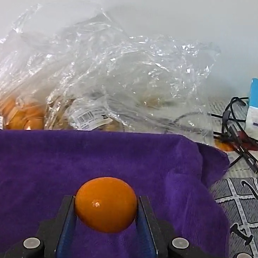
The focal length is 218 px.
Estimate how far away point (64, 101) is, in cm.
33.2
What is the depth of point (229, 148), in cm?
28.4
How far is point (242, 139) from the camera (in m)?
0.288
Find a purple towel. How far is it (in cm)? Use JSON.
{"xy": [31, 175], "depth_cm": 27.3}
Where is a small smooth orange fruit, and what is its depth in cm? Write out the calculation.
Position in the image: (106, 204)
Edge pixels: (74, 205), (137, 205)
Size in pixels = 137 − 74 = 63 px
Real size ≈ 3.2 cm
Distance = focal length × real size ÷ size in pixels = 218 × 3.2 ÷ 63 = 11.1 cm
